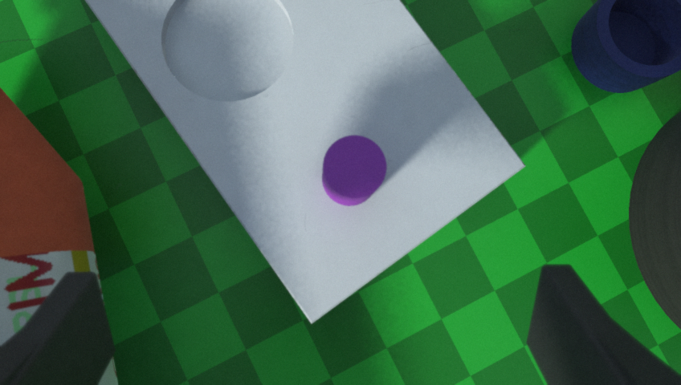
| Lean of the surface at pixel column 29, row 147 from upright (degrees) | 12° |
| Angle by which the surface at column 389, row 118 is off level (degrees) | 0° |
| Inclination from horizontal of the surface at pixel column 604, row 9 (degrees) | 0° |
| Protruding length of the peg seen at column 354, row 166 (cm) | 1.9cm |
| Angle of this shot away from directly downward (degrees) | 7° |
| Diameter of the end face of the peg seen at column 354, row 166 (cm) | 1.5cm |
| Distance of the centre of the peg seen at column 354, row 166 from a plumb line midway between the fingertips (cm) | 3.1cm |
